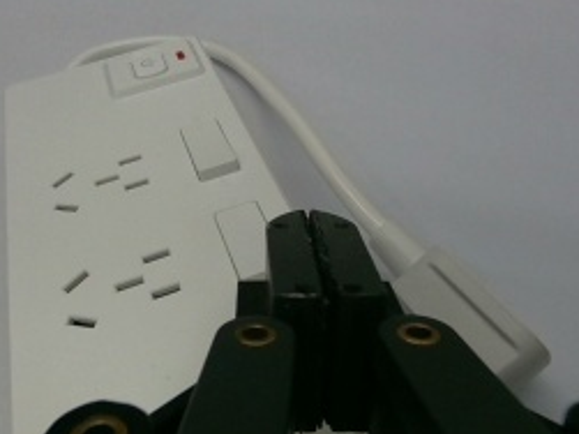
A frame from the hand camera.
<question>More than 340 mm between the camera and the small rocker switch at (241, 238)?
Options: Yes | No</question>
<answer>No</answer>
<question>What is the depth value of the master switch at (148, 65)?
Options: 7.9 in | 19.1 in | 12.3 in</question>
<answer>7.9 in</answer>
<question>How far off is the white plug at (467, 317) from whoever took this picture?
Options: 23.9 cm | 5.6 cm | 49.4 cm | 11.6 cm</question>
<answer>11.6 cm</answer>
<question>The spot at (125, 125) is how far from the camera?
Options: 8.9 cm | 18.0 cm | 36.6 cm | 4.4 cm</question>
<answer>18.0 cm</answer>
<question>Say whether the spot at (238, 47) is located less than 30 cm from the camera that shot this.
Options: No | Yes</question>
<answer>Yes</answer>
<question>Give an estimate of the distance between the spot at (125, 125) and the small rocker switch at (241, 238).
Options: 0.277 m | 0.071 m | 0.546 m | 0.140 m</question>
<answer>0.071 m</answer>
